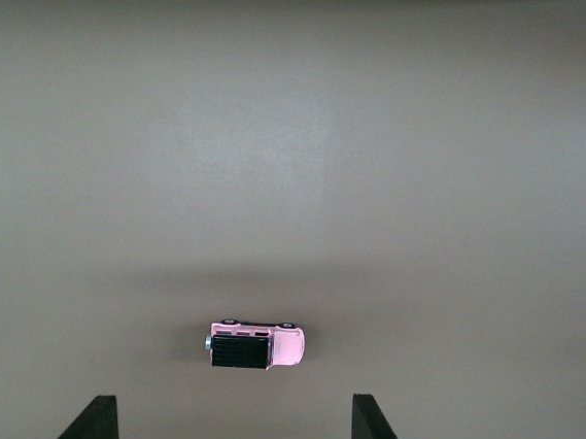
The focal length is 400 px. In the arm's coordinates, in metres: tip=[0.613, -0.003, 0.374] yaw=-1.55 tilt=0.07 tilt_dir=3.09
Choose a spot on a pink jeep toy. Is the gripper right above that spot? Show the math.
Pink jeep toy: at (255, 346)
Spot straight below the gripper: (254, 254)
Error right in the picture ≈ 0.000 m
Error up in the picture ≈ -0.107 m
Picture right, in the arm's axes = (cos(yaw), sin(yaw)) = (cos(-1.55), sin(-1.55)) = (0.021, -1.000)
Picture up, in the arm's axes = (-sin(yaw), cos(yaw)) = (1.000, 0.021)
Move = error right * picture right + error up * picture up = 0.000 * (0.021, -1.000) + (-0.107) * (1.000, 0.021) = (-0.107, -0.002) m
Target = tip + move = (0.613, -0.003) + (-0.107, -0.002) = (0.506, -0.005) m
Distance to move = sqrt((-0.107)^2 + (-0.002)^2) = 0.107 m
Lined up (within 0.02 m)? 0.107 >= 0.02, so no
